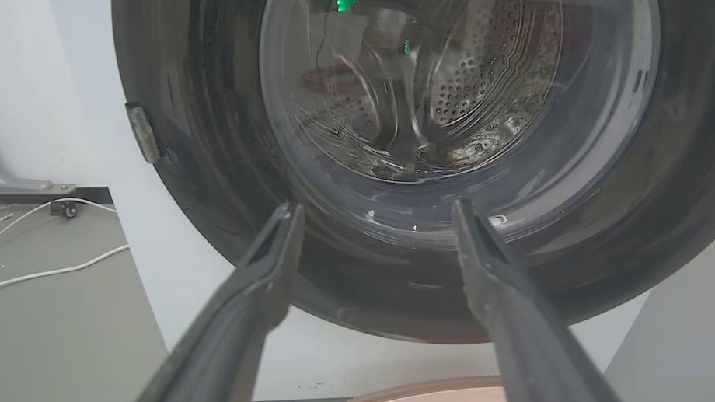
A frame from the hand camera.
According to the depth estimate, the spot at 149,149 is 31 cm from the camera.
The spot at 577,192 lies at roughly 35 cm from the camera.
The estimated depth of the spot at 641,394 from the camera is 58 cm.
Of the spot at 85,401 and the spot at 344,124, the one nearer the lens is the spot at 344,124.
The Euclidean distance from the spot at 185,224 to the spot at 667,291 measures 93 cm.
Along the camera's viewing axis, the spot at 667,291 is 76 cm out.
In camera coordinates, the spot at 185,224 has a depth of 40 cm.
